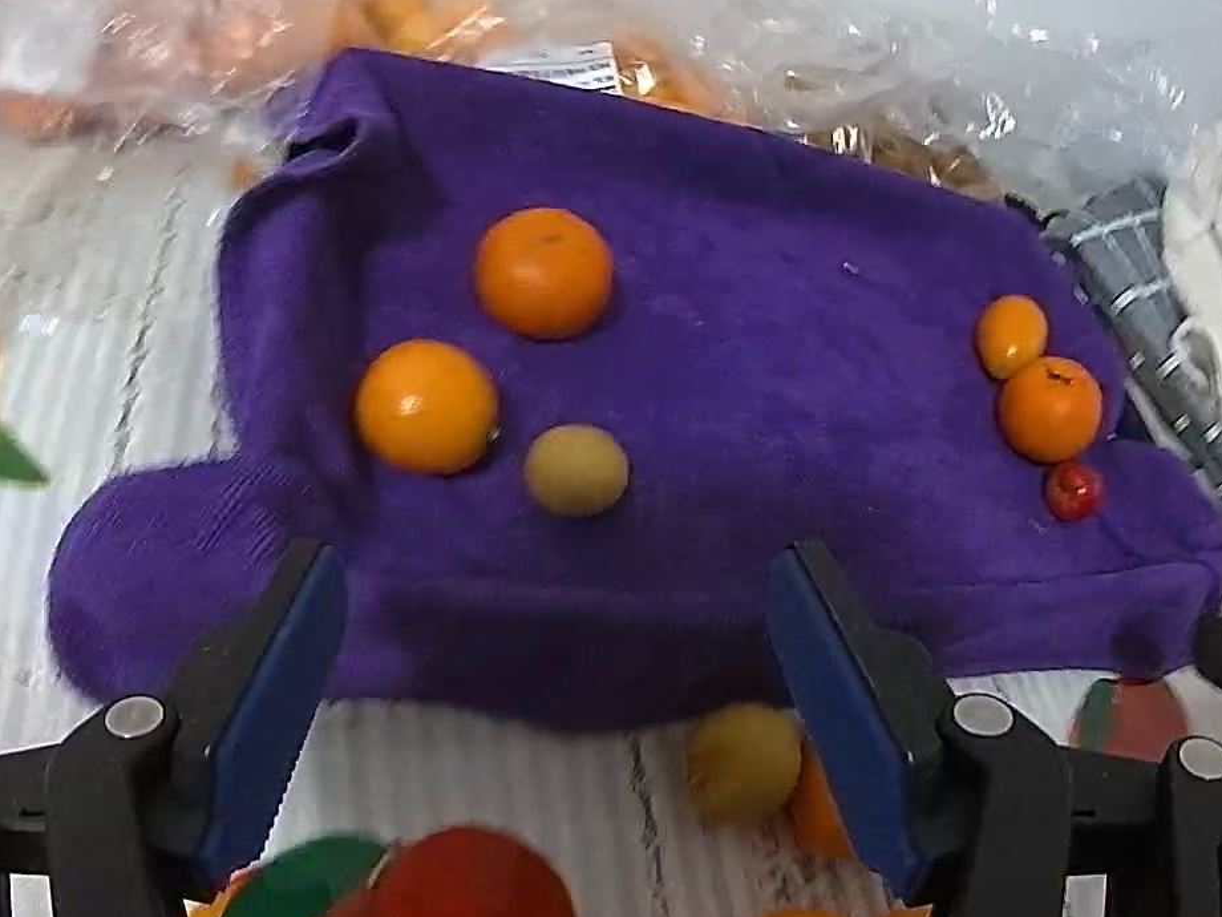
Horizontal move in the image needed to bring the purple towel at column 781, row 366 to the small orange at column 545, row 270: left.
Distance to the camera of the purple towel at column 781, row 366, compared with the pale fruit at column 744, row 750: farther.
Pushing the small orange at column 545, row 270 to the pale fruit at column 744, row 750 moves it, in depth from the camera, closer
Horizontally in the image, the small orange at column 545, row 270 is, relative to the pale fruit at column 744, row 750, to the left.
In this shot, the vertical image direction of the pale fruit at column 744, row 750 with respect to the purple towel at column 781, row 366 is down.
